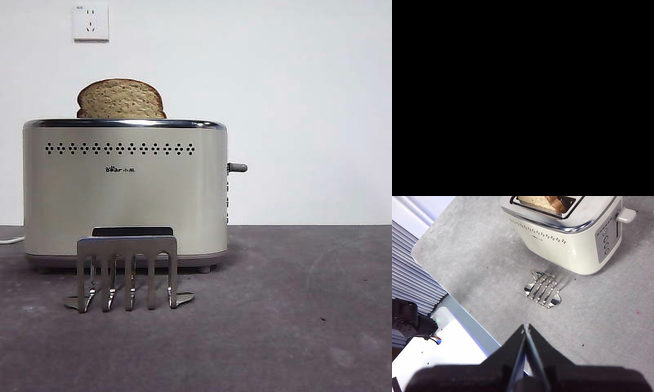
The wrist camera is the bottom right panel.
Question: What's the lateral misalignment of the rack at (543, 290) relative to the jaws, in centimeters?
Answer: right 4.5 centimeters

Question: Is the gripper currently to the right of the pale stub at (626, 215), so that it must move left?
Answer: no

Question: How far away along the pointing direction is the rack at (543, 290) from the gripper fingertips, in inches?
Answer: 13.9 inches

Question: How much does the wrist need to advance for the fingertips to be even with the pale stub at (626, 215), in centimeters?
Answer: 25.4 centimeters

